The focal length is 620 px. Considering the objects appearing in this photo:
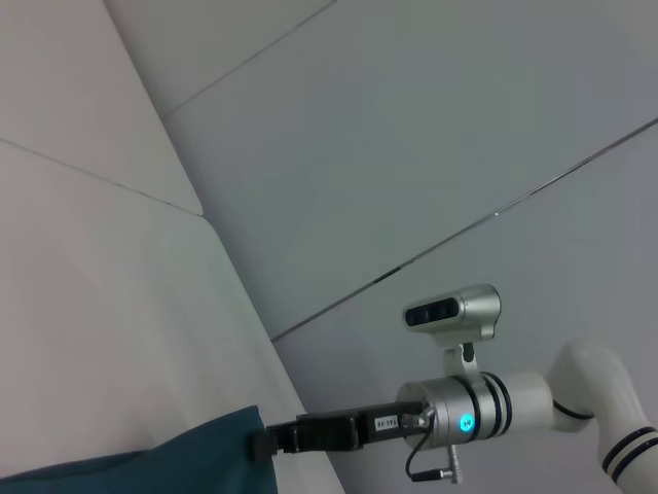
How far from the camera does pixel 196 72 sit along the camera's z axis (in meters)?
0.944

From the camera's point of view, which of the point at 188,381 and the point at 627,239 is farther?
the point at 627,239

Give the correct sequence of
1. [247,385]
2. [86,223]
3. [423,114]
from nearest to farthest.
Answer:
[86,223] < [247,385] < [423,114]

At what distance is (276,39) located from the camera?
91.6cm

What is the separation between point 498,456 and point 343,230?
1.148 ft

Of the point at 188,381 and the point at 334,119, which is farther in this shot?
the point at 334,119

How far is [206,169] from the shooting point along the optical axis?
0.928 m

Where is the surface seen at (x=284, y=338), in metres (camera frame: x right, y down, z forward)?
(-0.053, 0.122, 0.875)

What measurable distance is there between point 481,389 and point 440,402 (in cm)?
4.4

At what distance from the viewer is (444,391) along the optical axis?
1.716ft

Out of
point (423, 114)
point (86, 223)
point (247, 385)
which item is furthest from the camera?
point (423, 114)

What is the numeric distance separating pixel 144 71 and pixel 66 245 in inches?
20.75

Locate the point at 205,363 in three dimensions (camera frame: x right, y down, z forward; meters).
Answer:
(-0.118, 0.114, 0.633)

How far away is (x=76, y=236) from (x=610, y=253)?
1.997 ft

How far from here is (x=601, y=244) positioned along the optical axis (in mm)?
776

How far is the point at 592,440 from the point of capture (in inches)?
29.57

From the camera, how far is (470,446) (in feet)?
2.594

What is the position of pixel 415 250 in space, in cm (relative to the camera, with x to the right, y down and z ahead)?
(12.6, -0.1, 83.6)

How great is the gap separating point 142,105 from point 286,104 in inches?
8.03

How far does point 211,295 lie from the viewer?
0.745 meters

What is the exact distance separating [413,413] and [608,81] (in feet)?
1.757

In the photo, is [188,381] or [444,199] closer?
[188,381]

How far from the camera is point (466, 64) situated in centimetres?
84.0
